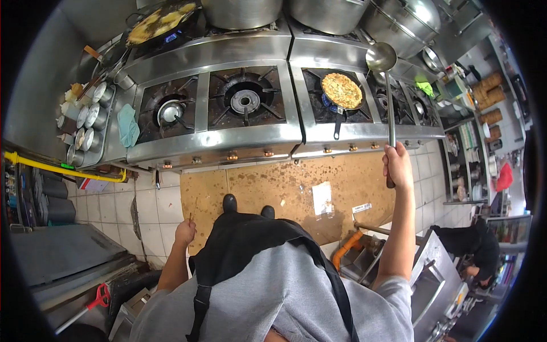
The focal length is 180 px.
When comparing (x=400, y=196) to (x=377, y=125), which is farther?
(x=377, y=125)

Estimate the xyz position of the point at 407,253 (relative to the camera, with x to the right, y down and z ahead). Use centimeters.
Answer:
(30.6, 18.4, 26.6)

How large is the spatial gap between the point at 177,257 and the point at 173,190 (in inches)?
40.26

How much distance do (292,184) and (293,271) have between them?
112.9cm

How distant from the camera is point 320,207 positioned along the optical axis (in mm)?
1353

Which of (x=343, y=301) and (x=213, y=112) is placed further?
(x=213, y=112)

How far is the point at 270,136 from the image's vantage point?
652 millimetres

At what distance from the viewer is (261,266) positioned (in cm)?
24.9

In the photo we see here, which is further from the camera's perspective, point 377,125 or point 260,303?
point 377,125

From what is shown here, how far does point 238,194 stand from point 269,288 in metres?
1.134

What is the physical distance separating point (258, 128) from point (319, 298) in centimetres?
57.3

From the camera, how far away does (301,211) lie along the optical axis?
1.334m

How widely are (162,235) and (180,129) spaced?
1.125 meters

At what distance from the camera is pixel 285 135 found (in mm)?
649

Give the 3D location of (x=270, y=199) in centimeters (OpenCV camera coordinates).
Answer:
(0.3, 22.5, 133.6)

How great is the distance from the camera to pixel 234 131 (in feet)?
2.094

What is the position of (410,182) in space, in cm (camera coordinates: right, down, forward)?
(31.8, 2.7, 30.1)

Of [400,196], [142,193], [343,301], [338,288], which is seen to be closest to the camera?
[343,301]

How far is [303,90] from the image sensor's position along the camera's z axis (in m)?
0.685

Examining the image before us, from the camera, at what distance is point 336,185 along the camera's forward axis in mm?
1378

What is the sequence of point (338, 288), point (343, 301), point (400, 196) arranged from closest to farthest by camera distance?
point (343, 301) → point (338, 288) → point (400, 196)

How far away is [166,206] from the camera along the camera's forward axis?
1.274 m

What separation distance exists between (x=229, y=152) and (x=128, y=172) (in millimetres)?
1164
